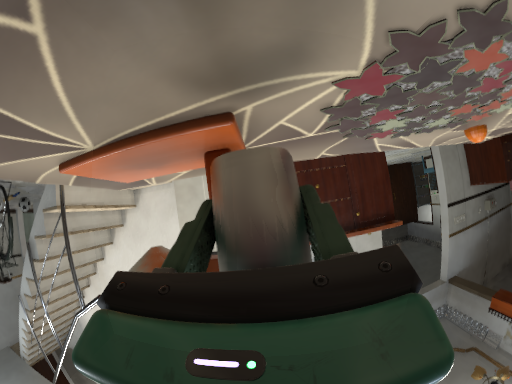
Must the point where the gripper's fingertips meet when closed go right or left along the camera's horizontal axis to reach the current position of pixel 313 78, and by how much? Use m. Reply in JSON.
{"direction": "right", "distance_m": 0.041}

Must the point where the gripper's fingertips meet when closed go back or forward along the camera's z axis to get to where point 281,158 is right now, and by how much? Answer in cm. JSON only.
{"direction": "back", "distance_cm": 3.2}

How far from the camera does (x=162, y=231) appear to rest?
2.122 m

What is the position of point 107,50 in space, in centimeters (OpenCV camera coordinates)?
(-7.4, -7.1, 6.9)

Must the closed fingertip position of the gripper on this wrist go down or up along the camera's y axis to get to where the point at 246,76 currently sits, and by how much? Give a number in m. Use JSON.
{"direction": "up", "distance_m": 0.087}

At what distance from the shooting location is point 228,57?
10.3cm

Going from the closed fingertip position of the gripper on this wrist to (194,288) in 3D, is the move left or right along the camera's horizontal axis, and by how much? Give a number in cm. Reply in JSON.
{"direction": "left", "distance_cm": 2.2}

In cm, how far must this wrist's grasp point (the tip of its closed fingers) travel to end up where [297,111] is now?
10.9

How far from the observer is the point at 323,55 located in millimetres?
108

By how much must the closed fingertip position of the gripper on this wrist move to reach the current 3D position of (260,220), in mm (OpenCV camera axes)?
(0, 6, -42)

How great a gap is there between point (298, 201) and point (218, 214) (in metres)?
0.049

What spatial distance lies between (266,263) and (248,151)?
0.204 ft

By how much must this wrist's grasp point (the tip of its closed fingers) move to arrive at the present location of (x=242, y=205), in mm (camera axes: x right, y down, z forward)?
(-9, -2, -40)

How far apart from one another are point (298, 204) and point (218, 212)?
48mm

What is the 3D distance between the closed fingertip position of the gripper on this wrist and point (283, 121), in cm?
11.6

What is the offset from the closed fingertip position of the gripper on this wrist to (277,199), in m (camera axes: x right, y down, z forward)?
(0.010, -0.005, -0.039)

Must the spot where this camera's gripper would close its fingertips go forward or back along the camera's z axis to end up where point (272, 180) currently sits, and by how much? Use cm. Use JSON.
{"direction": "back", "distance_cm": 3.8}

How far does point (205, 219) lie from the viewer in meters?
0.126

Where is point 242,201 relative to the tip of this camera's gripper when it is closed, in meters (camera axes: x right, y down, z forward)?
(-0.009, -0.004, -0.040)

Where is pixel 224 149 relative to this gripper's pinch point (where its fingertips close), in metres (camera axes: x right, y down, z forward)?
(-0.039, -0.059, 0.090)
